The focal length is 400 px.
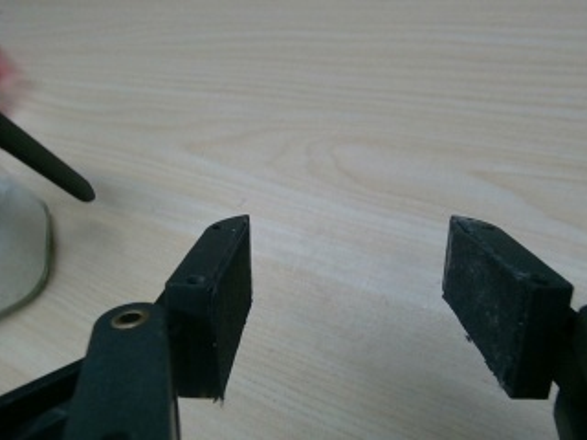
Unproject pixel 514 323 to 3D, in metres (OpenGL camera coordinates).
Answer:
(0.040, -0.019, -0.070)

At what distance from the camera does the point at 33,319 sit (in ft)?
0.615

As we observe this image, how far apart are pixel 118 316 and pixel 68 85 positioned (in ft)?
1.049

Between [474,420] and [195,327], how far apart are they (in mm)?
98

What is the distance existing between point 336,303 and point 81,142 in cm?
21.0

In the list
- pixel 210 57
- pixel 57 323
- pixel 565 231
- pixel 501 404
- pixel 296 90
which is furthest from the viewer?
pixel 210 57

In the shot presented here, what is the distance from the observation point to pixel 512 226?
0.504ft

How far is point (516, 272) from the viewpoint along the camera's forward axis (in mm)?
70

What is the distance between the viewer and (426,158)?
0.609 feet

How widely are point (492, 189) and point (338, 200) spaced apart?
0.220 feet

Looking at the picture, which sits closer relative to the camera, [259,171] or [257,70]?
[259,171]

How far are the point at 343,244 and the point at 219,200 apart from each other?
0.071m

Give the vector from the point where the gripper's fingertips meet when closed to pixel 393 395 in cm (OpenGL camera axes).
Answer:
(1.8, -5.2, -1.8)

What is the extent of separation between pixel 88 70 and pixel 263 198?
0.229 meters

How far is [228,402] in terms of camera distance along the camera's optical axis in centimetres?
14.3

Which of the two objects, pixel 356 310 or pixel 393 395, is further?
pixel 356 310

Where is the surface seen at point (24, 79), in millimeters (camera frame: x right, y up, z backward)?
(-229, 120, -350)

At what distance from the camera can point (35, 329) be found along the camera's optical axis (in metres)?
0.184

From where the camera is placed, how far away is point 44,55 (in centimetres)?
37.1

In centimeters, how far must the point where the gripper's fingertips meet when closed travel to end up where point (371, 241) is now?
5.8

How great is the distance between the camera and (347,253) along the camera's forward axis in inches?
6.54

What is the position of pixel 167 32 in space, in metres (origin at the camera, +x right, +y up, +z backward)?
(-0.105, 0.158, -0.338)

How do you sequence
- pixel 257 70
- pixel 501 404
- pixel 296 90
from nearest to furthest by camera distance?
pixel 501 404
pixel 296 90
pixel 257 70

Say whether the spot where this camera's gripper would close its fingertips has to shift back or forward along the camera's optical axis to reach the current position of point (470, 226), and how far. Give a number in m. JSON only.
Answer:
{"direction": "back", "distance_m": 0.023}

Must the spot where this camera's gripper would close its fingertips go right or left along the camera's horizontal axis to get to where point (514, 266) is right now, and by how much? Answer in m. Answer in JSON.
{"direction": "right", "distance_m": 0.026}

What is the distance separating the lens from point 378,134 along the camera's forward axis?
0.203 meters

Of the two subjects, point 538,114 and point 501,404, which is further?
point 538,114
